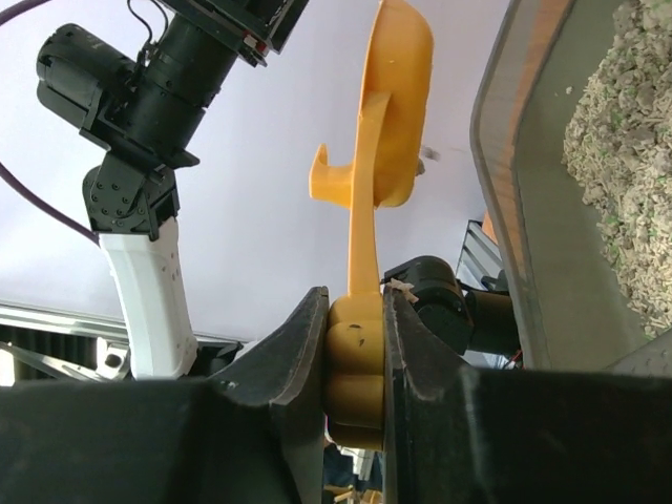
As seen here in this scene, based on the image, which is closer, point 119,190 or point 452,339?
point 119,190

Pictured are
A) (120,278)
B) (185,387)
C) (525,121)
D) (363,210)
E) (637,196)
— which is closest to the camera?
(185,387)

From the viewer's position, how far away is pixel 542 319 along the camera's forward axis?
0.989 ft

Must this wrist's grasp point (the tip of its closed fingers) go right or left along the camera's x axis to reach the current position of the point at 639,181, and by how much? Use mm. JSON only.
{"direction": "right", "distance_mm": 203}

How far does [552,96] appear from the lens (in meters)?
0.40

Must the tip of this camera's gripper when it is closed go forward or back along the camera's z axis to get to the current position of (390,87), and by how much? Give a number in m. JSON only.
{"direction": "forward", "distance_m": 0.052}

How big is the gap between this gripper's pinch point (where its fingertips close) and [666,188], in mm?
251

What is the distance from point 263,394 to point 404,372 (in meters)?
0.03

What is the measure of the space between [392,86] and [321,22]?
52.7 centimetres

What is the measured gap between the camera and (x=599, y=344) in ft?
0.96

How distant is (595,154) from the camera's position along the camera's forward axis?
37.1 cm

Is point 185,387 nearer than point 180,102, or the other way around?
point 185,387

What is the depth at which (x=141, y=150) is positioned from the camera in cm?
38.7

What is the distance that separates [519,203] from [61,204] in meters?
0.72

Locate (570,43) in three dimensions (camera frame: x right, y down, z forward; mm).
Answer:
(195, -173, 363)

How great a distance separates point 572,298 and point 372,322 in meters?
0.25

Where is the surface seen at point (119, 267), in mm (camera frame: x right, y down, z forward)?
(-206, 14, 435)

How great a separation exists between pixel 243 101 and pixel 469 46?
1.162 feet

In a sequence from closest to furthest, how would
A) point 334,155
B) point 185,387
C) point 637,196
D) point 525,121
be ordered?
point 185,387 → point 637,196 → point 525,121 → point 334,155

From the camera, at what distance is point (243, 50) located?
0.36 meters

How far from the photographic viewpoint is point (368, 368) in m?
0.11

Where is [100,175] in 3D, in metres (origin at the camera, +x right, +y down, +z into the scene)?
(-0.198, -0.064, 0.386)

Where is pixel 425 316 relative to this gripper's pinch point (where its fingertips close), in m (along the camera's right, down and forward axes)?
(0.079, 0.044, 0.272)

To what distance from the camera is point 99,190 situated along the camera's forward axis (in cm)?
39.2

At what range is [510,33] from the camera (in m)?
0.34

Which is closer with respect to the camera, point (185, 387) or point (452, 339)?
point (185, 387)

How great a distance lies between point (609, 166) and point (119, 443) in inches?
15.97
